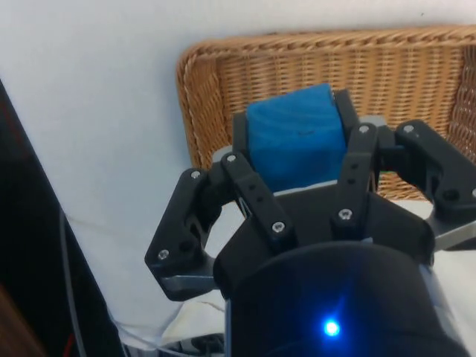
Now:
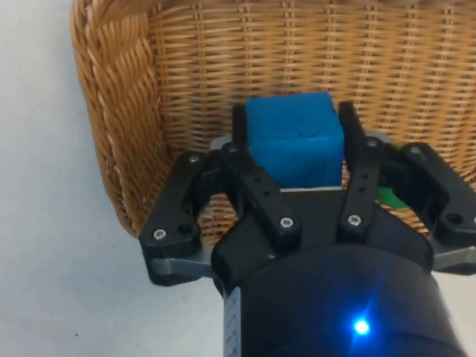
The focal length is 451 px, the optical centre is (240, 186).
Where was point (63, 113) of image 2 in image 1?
[162, 116]
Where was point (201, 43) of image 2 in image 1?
[248, 73]
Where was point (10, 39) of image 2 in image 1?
[131, 73]
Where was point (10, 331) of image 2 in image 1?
[122, 264]
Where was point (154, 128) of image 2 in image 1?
[219, 125]
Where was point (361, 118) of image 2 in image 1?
[356, 113]
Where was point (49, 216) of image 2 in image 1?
[151, 183]
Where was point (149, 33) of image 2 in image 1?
[216, 68]
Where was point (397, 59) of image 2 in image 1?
[377, 75]
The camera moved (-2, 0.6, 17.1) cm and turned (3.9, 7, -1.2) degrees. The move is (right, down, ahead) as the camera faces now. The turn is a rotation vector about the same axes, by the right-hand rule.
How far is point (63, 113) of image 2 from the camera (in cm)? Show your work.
In image 1: (162, 116)
Lens distortion: small
Corrected for the turn = (162, 116) rotated by (-3.9, -7, 1.2) degrees = (106, 143)
Parallax in x = 106 - 63 = 43 px
Pixels from centre = 106 - 240 = -134 px
Depth = (focal length * move right - pixels from centre * move ahead) / parallax = (451 * (-2) - (-134) * 17.1) / 43 = (-902 - (-2291.4)) / 43 = 1389.4 / 43 = 32.3 cm
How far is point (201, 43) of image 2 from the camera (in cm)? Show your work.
In image 1: (248, 73)
Lens distortion: small
Corrected for the turn = (248, 73) rotated by (-3.9, -7, 1.2) degrees = (195, 104)
Parallax in y = 104 - 43 = 61 px
Pixels from centre = 104 - 186 = -82 px
Depth = (focal length * move down - pixels from centre * move ahead) / parallax = (451 * 0.6 - (-82) * 17.1) / 61 = (270.6 - (-1402.2)) / 61 = 1672.8 / 61 = 27.4 cm
